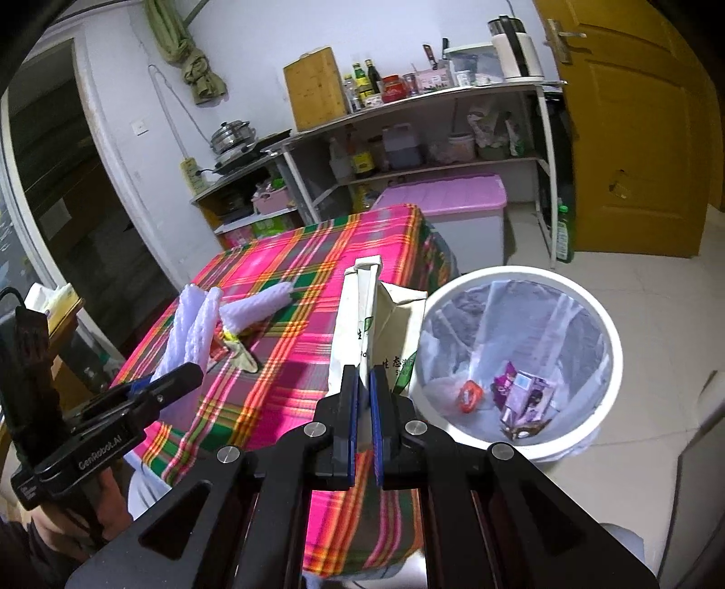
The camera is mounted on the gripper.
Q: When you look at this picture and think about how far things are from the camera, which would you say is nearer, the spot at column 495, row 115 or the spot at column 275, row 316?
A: spot at column 275, row 316
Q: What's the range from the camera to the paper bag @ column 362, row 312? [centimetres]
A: 13.3
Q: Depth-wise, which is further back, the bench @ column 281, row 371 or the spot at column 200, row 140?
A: spot at column 200, row 140
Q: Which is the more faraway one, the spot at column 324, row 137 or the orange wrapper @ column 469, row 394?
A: spot at column 324, row 137
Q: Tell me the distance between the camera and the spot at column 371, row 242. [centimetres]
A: 44.7
